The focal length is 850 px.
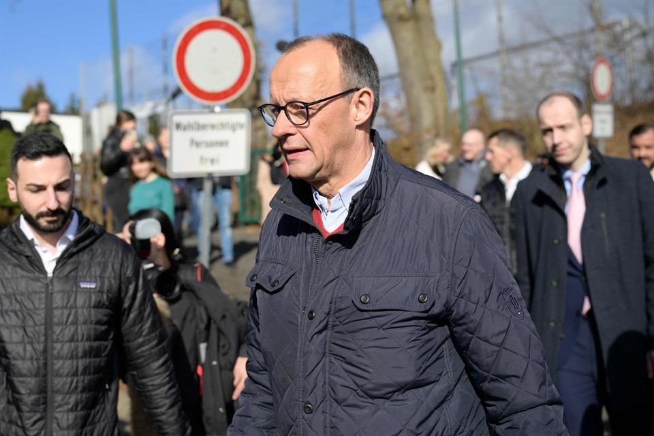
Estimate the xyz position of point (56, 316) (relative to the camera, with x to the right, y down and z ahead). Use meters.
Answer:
(-1.16, 0.42, 3.63)

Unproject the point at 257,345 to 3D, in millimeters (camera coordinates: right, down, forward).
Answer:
(-225, 415, 2760)

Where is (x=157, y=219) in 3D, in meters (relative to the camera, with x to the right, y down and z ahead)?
(-1.03, 0.01, 5.15)

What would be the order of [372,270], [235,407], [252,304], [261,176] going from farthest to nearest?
[261,176] > [235,407] > [252,304] > [372,270]

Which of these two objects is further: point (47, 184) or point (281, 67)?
point (47, 184)

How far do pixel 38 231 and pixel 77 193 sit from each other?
31.3 ft

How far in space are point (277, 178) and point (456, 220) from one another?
8122 mm

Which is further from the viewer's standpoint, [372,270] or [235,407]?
[235,407]

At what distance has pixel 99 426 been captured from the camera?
370 cm

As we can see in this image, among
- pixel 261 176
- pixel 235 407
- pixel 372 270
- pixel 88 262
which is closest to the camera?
pixel 372 270

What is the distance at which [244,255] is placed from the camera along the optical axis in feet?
48.3

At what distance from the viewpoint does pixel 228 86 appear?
6.86 m

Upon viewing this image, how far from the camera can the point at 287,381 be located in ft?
8.17

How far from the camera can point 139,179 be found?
29.6 feet

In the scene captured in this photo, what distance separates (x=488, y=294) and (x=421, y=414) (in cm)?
37

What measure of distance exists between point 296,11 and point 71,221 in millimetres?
27885

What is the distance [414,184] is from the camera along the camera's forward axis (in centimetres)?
251

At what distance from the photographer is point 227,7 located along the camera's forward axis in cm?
1692

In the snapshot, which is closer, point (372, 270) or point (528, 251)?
point (372, 270)

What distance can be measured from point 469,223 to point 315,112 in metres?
0.54

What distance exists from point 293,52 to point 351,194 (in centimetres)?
45

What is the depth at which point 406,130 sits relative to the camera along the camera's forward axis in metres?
22.5

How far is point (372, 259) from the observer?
2389mm
